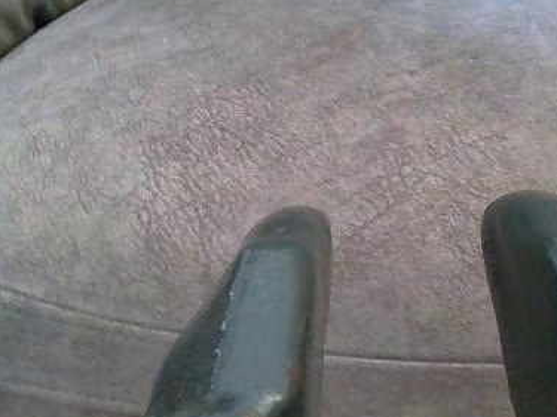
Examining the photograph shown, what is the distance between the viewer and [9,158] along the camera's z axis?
0.27 metres

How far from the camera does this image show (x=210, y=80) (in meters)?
0.29

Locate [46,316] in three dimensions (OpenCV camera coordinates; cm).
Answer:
(-9.3, 4.4, 24.7)

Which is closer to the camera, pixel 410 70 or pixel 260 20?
pixel 410 70

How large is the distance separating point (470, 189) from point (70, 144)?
0.17 metres

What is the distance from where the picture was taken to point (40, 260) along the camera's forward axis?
0.25 m

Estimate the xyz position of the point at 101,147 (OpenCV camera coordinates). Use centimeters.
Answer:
(-7.6, -2.6, 27.0)

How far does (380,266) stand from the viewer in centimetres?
23.1

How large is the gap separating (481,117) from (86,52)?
20.3cm

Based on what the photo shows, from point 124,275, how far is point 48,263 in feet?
0.10

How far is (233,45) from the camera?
0.31m

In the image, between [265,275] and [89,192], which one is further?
[89,192]

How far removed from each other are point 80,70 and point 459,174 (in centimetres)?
19.2

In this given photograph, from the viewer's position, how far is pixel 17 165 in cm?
26.9

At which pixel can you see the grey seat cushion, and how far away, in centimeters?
(419, 128), 25.7 centimeters

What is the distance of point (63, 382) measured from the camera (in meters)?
0.25

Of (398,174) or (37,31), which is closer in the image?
(398,174)

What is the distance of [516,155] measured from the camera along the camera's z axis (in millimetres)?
245
